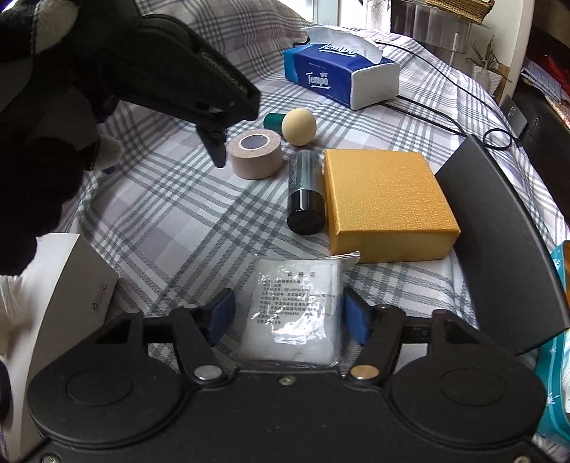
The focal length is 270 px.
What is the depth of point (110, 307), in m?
0.157
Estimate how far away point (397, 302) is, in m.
0.156
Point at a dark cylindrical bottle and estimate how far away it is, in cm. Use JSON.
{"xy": [305, 201], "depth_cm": 17.9}
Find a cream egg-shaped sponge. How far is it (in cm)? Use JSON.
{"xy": [299, 124], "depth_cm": 24.3}
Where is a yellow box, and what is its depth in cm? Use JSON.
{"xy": [388, 209], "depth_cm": 16.0}
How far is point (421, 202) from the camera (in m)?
0.162
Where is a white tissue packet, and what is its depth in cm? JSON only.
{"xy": [294, 317], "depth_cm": 11.9}
